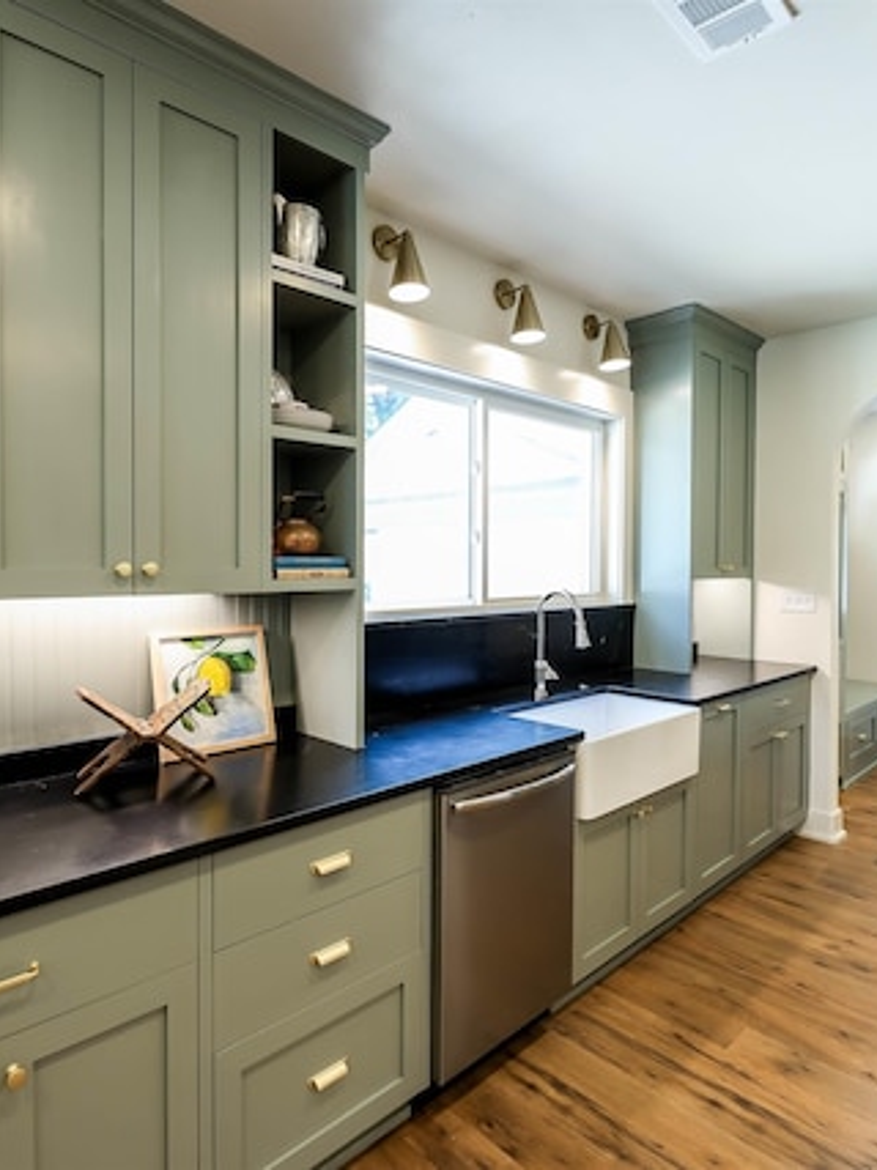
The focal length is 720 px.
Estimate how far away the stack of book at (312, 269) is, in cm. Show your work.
Endpoints: (270, 259), (346, 282)
Physical span ≈ 20.3 cm
Span in pixels = √((346 − 270)² + (282 − 259)²) = 79 px
Distance from the camera = focal length × physical span ÷ span in pixels = 720 × 20.3 ÷ 79 = 185.0 cm
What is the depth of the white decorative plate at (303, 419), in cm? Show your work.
Endpoints: (272, 410), (333, 421)
Physical span ≈ 16.4 cm
Span in pixels = √((333 − 272)² + (421 − 410)²) = 62 px
Distance from the camera = focal length × physical span ÷ span in pixels = 720 × 16.4 ÷ 62 = 190.5 cm
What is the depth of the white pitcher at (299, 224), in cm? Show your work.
Endpoints: (299, 200), (299, 263)
Physical span ≈ 16.3 cm
Span in pixels = 263 − 200 = 63 px
Distance from the camera = focal length × physical span ÷ span in pixels = 720 × 16.3 ÷ 63 = 186.3 cm
